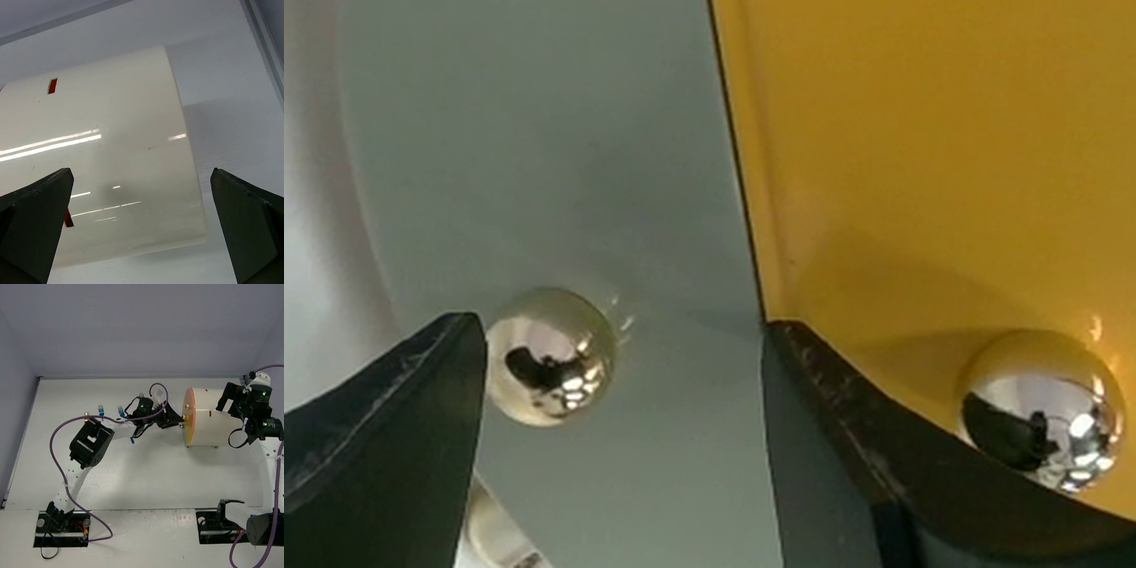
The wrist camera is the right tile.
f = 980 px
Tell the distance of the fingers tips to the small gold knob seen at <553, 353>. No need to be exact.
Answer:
About 1 cm
